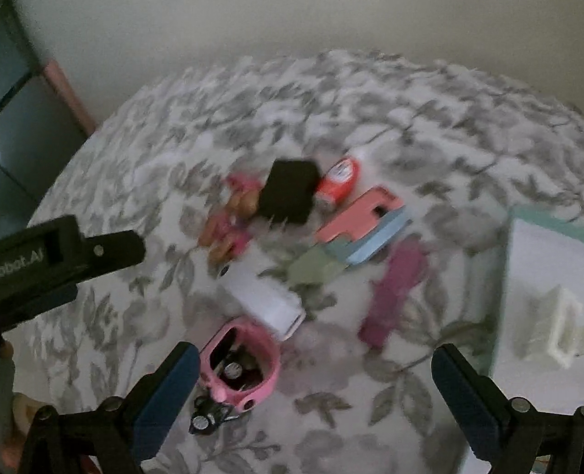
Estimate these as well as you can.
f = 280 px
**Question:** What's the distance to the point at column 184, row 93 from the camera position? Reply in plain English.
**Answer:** The point at column 184, row 93 sits 0.501 m from the camera.

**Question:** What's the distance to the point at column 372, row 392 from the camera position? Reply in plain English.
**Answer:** The point at column 372, row 392 sits 0.153 m from the camera.

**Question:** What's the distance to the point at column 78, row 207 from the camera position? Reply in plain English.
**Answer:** The point at column 78, row 207 sits 0.393 m from the camera.

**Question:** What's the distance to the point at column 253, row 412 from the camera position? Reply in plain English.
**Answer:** The point at column 253, row 412 sits 0.165 m from the camera.

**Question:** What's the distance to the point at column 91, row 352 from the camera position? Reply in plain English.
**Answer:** The point at column 91, row 352 sits 0.227 m from the camera.

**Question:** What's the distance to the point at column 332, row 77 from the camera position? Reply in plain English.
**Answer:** The point at column 332, row 77 sits 0.371 m from the camera.

